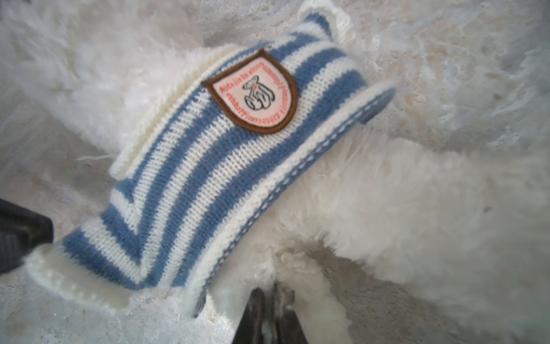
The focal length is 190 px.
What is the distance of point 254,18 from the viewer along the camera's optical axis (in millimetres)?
216

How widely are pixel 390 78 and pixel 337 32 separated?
0.280ft

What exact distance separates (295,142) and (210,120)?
36mm

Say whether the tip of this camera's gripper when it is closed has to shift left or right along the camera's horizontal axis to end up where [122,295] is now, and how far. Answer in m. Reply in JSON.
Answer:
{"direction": "left", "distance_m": 0.067}

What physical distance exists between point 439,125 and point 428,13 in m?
0.10

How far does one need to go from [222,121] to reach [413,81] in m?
0.17

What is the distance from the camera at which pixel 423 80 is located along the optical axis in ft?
0.52

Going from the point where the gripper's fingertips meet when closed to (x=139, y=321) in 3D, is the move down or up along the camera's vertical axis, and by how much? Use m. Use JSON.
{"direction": "down", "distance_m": 0.055}

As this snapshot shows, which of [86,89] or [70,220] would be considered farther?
[70,220]

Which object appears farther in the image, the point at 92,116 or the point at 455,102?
the point at 455,102

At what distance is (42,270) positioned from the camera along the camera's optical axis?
0.253ft

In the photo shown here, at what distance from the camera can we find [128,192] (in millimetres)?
90

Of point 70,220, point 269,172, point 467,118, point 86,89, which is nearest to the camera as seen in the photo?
point 269,172

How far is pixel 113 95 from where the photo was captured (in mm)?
97

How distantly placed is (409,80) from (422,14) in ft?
0.21

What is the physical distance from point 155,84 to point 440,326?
205mm

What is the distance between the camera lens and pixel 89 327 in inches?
6.70

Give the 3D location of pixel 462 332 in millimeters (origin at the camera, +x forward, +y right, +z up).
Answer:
(115, 118, -81)

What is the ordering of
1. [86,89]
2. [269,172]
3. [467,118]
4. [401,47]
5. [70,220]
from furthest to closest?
[70,220] → [401,47] → [467,118] → [86,89] → [269,172]

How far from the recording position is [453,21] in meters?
0.17

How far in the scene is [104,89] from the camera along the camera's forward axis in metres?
0.10

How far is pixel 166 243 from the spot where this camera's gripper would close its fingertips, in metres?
0.05

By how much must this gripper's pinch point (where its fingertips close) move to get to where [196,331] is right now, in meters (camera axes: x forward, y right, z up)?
(0.054, -0.051, -0.054)

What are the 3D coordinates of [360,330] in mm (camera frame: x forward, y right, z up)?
(126, 63, -88)

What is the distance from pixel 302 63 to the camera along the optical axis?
0.281ft

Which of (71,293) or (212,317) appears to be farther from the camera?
(212,317)

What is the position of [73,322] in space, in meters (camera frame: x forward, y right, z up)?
(0.175, -0.174, -0.115)
